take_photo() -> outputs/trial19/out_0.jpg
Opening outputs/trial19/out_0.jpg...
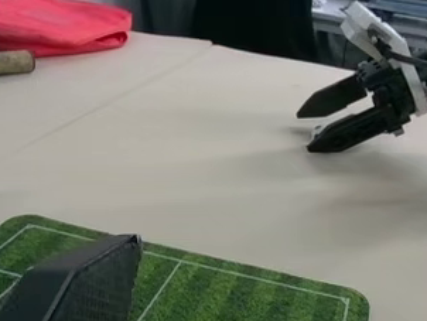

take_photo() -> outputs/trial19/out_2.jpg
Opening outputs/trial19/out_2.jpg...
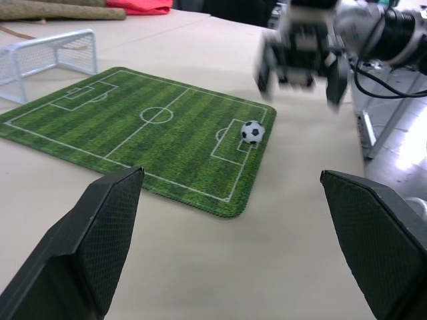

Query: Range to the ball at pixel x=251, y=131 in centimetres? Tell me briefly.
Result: Around 24.4 centimetres.
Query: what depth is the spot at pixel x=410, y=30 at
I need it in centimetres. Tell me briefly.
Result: 30.3 centimetres, roughly.
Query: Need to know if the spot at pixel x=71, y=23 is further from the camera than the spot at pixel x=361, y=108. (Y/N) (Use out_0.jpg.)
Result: Y.
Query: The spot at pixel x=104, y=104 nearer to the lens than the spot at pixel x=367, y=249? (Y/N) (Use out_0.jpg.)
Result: N.
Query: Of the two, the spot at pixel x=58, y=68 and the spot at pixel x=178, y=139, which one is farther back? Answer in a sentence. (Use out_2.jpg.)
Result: The spot at pixel x=58, y=68 lies farther out.
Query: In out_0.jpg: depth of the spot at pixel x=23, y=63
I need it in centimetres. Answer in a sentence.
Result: The spot at pixel x=23, y=63 sits about 67.2 centimetres away.
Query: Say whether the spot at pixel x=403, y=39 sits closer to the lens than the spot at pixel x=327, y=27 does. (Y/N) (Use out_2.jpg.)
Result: N.
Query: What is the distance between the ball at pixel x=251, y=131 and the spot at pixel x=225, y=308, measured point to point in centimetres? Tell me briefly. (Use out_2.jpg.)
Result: ~15.7 centimetres
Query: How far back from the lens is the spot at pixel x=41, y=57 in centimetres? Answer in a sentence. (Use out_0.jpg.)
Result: I'd estimate 76.2 centimetres.
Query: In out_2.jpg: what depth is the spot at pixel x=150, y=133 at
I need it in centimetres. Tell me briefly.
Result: 24.3 centimetres from the camera.
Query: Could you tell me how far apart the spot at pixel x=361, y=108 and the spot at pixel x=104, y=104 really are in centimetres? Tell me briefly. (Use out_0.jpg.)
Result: ~27.4 centimetres
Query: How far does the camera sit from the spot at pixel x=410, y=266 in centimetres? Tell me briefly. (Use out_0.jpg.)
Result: 34.0 centimetres.
